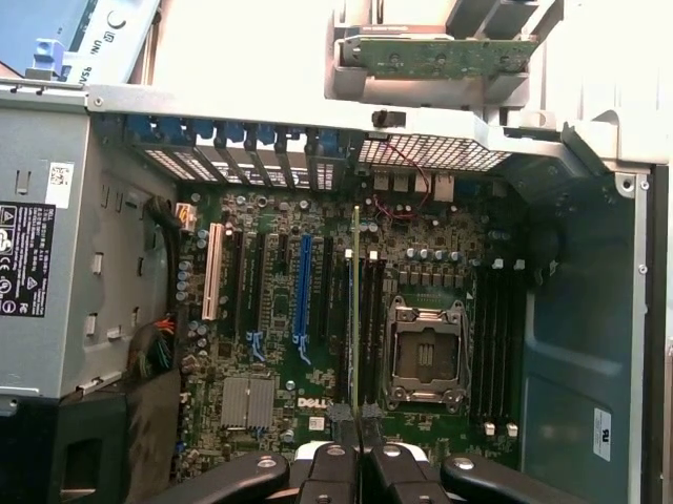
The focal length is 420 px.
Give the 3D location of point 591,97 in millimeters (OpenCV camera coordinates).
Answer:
(265, -166, 424)

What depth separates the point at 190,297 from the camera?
0.377 metres

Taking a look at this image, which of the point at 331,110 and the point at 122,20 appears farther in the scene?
the point at 122,20

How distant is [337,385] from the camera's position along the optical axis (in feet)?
1.224

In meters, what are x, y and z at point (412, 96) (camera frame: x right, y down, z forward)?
(0.077, -0.162, 0.414)

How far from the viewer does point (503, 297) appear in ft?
1.262

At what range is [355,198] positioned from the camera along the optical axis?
389 millimetres

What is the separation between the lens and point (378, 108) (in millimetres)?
240

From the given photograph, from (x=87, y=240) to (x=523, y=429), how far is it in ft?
1.249

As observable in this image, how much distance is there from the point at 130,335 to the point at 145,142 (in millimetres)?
143

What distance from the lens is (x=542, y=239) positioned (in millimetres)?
363

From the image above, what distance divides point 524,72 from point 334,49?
174 mm

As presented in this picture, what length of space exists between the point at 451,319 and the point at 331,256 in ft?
0.406

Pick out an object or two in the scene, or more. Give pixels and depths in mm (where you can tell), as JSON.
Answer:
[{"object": "ram", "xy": [357, 285]}, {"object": "CPU socket", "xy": [426, 352], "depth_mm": 379}]

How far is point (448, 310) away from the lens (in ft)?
1.259

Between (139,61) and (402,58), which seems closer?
(402,58)

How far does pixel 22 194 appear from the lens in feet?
0.767

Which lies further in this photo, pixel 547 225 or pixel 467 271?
pixel 467 271
